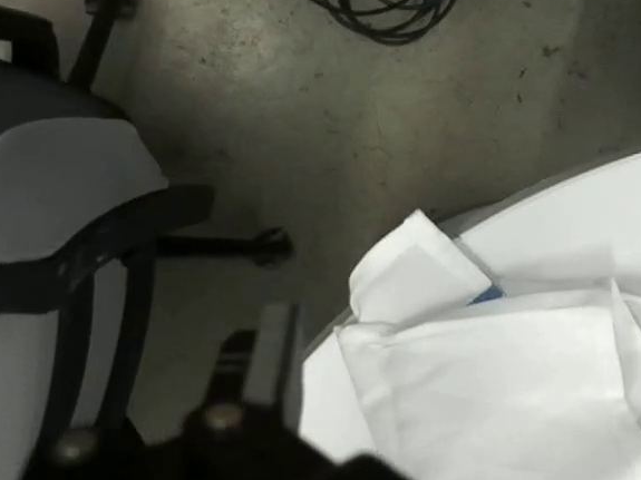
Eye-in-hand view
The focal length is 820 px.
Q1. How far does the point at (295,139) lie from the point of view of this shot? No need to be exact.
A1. ~1.3 metres.

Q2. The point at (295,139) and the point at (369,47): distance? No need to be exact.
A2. ~0.2 metres.

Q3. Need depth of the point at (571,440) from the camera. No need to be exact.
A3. ~0.5 metres.

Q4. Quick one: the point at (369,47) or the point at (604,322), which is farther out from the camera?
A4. The point at (369,47).

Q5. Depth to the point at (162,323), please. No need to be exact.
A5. ~1.4 metres.

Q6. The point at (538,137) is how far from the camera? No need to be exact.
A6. ~1.3 metres.

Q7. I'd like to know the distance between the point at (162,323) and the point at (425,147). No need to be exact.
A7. ~0.5 metres.

